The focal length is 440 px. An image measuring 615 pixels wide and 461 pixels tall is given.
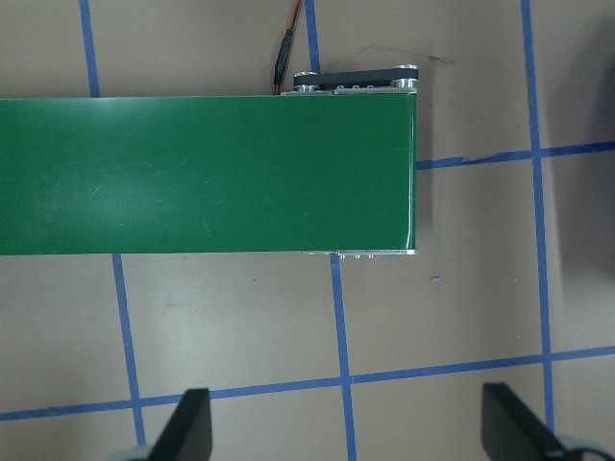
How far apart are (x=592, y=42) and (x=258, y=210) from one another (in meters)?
0.420

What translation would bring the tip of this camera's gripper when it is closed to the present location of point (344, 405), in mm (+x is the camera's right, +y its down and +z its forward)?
(26, 152, 367)

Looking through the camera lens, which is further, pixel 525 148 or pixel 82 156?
pixel 525 148

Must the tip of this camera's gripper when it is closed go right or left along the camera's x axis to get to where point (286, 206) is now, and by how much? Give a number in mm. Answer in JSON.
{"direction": "left", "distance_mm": 37}

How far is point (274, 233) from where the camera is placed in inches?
17.24

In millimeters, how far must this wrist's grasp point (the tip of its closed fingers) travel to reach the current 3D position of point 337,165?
300

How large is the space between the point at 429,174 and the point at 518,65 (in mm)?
156

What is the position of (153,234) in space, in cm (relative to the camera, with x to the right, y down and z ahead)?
(-15.8, 0.7, 43.8)

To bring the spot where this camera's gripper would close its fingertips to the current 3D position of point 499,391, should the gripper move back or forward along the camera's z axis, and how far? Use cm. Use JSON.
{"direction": "back", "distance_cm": 2.4}

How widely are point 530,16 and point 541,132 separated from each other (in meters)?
0.128

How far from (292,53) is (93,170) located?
0.242 meters

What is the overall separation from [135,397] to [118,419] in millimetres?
34

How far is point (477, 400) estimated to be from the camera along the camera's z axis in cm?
53.0

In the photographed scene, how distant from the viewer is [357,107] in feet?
1.406

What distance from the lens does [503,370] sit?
0.528 m

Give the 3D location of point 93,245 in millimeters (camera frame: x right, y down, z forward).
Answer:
(-217, 18, 438)

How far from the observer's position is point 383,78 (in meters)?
0.427

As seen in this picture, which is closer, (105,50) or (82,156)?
(82,156)

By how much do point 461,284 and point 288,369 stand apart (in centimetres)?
22.5

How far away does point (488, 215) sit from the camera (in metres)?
0.511

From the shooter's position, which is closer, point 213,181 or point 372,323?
point 213,181

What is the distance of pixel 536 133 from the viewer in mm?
504

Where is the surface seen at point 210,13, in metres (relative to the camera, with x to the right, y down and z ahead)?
(-0.112, -0.233, 0.483)

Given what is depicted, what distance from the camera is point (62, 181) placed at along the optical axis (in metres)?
0.433

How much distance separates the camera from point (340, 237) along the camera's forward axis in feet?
1.436
